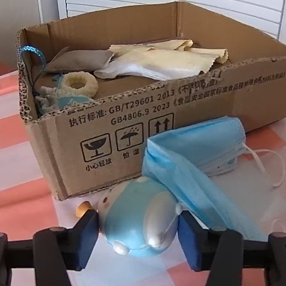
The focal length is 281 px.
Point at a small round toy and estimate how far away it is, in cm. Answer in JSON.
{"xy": [140, 222], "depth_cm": 13.0}
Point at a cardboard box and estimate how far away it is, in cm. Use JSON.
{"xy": [235, 93], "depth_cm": 21.0}
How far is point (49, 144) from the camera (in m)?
0.166
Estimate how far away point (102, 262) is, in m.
0.172
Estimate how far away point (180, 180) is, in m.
0.155
